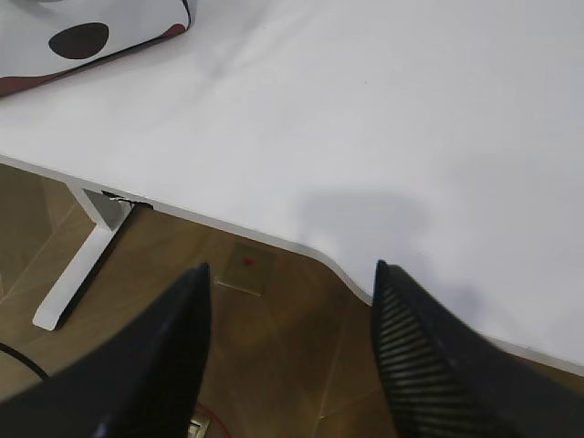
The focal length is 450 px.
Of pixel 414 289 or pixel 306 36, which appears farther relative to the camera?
pixel 306 36

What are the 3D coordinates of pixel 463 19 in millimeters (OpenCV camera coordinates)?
(184, -199, 491)

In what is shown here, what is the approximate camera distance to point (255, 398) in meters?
1.083

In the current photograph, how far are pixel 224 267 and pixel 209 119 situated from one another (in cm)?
89.9

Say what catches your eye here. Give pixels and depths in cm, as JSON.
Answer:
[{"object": "white table leg", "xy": [81, 264], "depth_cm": 124.2}]

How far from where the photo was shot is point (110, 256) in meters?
1.297

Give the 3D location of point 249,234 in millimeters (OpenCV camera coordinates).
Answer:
(-36, 25, 360)

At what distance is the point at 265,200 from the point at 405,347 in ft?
0.920

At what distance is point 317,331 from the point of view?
1167 mm

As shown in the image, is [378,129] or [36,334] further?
[36,334]

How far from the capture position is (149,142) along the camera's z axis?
0.406m

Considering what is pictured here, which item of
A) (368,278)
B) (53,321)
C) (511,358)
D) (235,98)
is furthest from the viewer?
(53,321)

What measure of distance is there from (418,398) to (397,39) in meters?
0.451

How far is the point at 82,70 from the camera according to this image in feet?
1.517

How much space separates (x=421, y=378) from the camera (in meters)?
0.084

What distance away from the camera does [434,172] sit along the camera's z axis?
0.378 metres

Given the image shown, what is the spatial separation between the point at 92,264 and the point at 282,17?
39.06 inches

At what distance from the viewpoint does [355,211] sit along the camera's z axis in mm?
360
